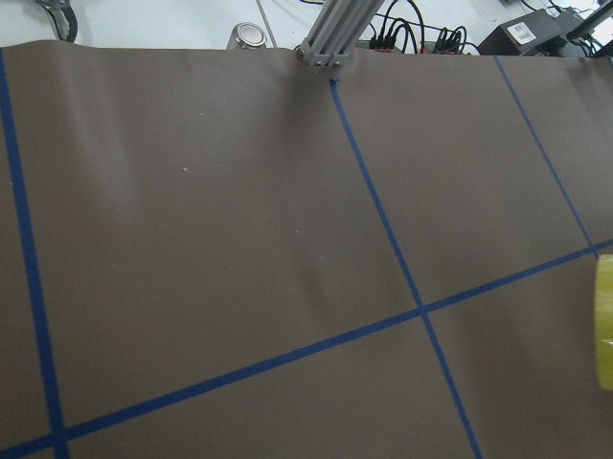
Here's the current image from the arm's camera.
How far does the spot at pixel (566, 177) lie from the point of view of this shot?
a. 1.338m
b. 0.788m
b

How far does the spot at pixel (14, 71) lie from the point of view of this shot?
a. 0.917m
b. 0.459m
b

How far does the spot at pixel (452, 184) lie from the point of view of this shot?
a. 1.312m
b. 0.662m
b

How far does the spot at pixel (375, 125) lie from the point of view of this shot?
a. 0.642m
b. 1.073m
a

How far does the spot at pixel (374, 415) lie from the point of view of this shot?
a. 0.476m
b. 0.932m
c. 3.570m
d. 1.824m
a

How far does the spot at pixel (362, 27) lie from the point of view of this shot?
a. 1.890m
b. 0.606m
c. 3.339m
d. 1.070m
b

